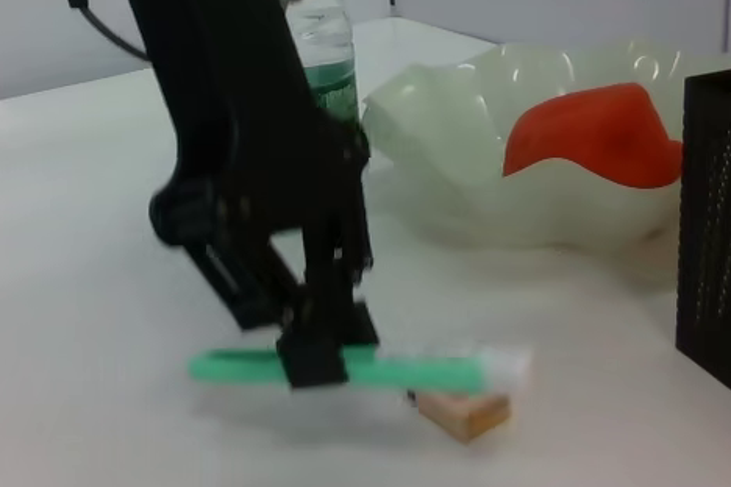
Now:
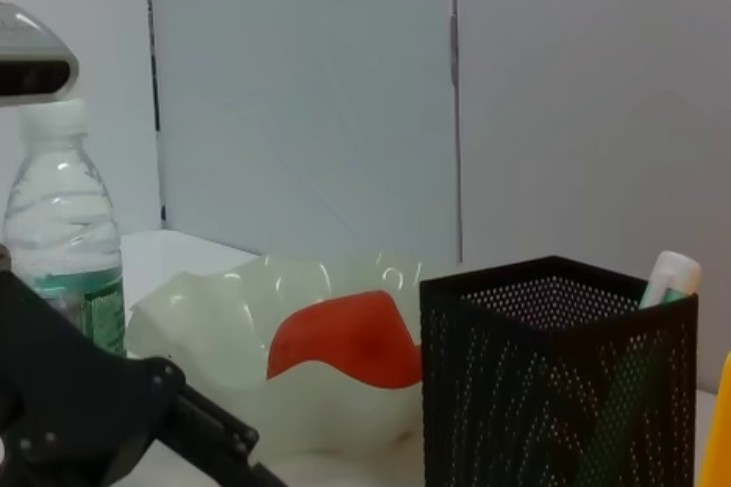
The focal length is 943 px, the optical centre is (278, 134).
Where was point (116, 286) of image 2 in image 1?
[349, 79]
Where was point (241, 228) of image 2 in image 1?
[475, 16]
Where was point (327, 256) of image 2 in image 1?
[569, 44]
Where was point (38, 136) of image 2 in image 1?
out of view
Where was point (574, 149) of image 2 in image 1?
out of view
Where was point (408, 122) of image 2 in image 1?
out of view
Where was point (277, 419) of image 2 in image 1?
[512, 212]
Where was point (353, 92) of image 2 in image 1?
out of view
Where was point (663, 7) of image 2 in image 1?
out of view
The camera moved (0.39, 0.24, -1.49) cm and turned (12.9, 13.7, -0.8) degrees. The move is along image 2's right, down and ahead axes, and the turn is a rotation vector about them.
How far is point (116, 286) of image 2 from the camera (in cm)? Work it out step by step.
In image 1: (349, 79)
Lens distortion: small
Without the rotation = (349, 79) rotated by (-12.9, -13.7, 0.8) degrees = (120, 294)
Shift in y = 294 - 286 = 8 px, too small to triangulate
Estimated depth ≈ 49.0 cm
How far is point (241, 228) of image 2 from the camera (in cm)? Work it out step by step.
In image 1: (475, 16)
Lens distortion: small
Without the rotation = (475, 16) rotated by (-12.9, -13.7, 0.8) degrees = (246, 232)
Shift in x = 246 - 241 = 5 px, too small to triangulate
Estimated depth ≈ 88.3 cm
